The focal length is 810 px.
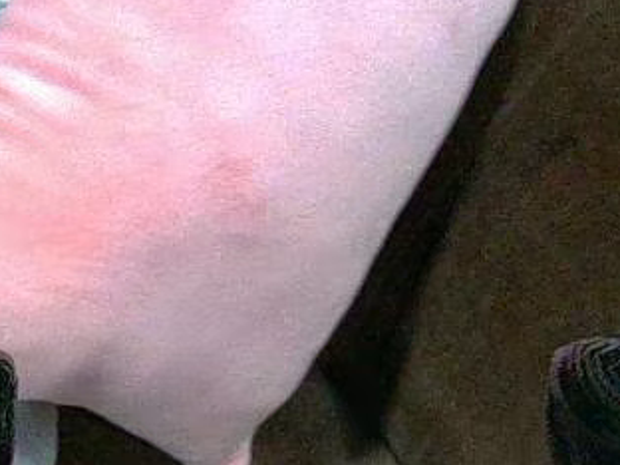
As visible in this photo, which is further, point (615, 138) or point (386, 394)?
point (386, 394)

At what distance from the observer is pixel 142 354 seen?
1.212 ft

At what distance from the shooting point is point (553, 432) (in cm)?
10.8

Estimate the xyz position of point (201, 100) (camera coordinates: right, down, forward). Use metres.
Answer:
(-0.046, -0.055, 0.341)

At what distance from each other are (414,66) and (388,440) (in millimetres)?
252

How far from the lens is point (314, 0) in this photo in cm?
35.7

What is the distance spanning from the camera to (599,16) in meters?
0.471

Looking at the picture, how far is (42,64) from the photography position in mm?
335

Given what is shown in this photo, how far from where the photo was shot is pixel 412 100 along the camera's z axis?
1.345 feet

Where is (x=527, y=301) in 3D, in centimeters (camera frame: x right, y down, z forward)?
(11.2, 3.6, 43.6)

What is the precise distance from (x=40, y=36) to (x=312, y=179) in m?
0.134

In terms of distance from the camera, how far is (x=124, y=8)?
13.23 inches

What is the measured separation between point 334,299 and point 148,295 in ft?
0.377

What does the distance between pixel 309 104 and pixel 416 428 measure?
0.233 metres

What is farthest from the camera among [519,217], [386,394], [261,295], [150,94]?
[386,394]

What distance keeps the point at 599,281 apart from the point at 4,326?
0.276 metres

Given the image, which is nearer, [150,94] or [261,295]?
[150,94]

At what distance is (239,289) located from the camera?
37.8cm

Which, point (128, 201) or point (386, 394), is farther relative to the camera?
point (386, 394)

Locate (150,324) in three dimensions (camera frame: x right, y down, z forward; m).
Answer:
(-0.073, 0.042, 0.362)

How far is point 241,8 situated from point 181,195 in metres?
0.081

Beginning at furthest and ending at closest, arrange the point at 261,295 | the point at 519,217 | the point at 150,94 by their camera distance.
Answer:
the point at 519,217 > the point at 261,295 > the point at 150,94

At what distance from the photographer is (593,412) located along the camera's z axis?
0.097m
